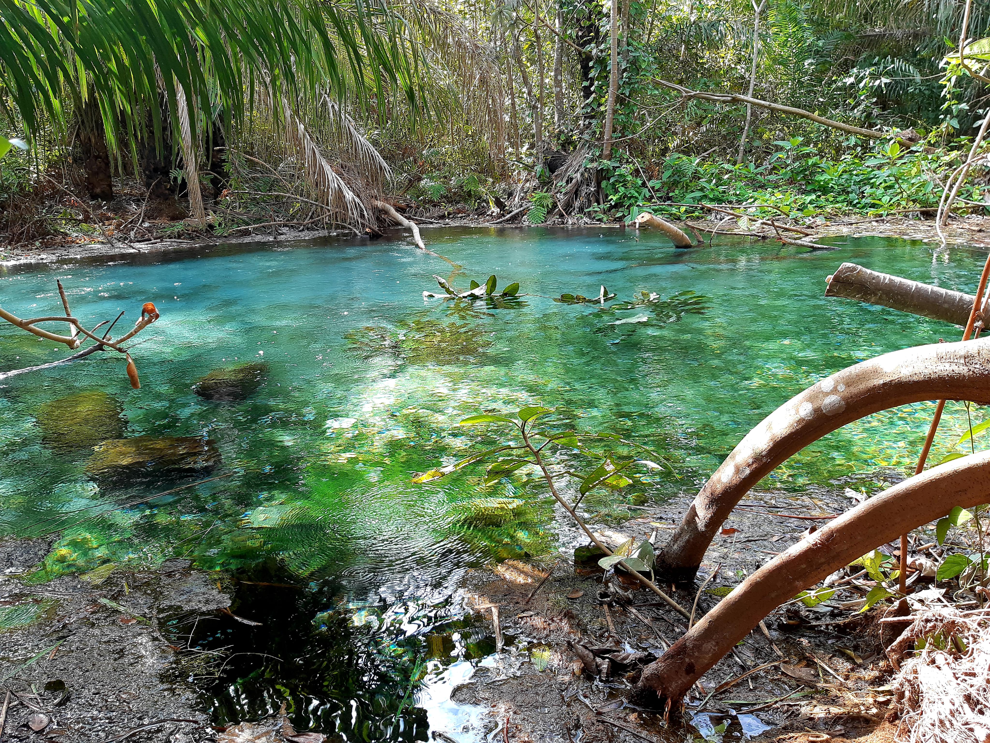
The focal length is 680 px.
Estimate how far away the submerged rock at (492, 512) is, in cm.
227.5
